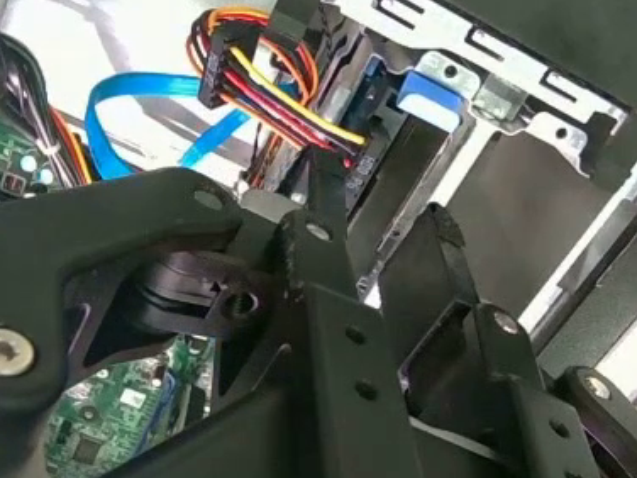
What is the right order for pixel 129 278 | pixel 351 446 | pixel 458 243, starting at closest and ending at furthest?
pixel 351 446 < pixel 129 278 < pixel 458 243

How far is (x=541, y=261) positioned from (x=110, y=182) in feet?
0.57

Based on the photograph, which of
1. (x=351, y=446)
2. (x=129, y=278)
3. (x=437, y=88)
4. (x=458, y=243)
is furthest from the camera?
(x=437, y=88)

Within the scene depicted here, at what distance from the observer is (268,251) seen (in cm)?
11.8

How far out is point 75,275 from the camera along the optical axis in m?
0.08

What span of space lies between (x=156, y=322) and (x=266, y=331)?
0.02m

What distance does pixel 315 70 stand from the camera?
23.9cm

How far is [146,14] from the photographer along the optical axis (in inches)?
12.60

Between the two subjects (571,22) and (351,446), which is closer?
(351,446)

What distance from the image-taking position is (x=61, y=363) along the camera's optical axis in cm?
6.8

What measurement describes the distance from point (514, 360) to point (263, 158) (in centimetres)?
17.9

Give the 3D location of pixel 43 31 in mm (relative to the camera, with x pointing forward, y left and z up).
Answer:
(322, 131, 99)

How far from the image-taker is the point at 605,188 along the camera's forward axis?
178mm

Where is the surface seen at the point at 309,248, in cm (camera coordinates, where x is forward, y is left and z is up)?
(11.4, 0.2, -0.2)

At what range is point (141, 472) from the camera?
65 mm

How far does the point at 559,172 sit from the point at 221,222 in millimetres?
177

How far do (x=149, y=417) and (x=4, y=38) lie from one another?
0.797 ft

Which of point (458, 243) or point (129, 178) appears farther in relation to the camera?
point (458, 243)

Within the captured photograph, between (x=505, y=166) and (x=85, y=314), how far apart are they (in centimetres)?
24.8

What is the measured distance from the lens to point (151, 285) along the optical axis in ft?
0.34

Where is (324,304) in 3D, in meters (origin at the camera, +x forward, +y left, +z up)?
(0.093, -0.001, -0.009)

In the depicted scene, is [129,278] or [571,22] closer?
[129,278]

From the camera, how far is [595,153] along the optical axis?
0.583 ft
